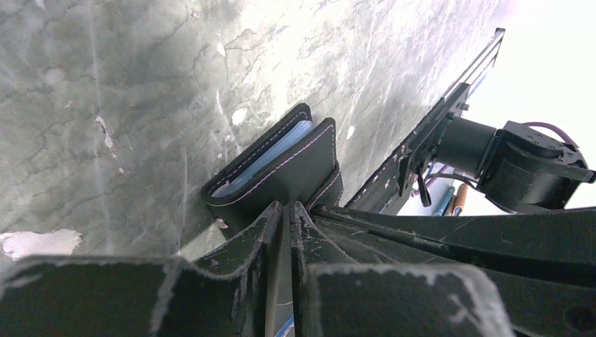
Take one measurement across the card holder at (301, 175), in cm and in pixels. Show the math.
Actual size ≈ 7.8 cm
Opposite edges: (224, 234), (335, 138)
Apparent size = √((335 - 224)² + (234 - 138)²) = 147 px
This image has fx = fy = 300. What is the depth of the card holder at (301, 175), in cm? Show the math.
Depth = focal length × actual size / apparent size = 300 × 7.8 / 147 = 15.9 cm
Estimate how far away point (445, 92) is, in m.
0.380
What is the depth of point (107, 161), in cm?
9.4
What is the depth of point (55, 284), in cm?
3.2
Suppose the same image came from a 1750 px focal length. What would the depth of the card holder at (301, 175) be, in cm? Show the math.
Depth = focal length × actual size / apparent size = 1750 × 7.8 / 147 = 92.9 cm
